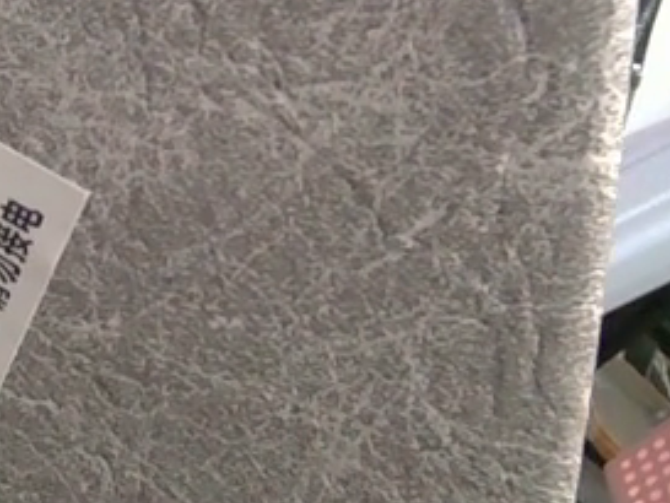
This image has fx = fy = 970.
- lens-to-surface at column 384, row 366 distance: 3.1 inches
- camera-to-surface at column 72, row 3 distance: 2.7 inches
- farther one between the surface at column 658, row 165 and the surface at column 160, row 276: The surface at column 658, row 165
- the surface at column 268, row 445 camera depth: 3.1 inches
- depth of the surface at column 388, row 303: 3.0 inches
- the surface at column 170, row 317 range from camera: 3.0 inches
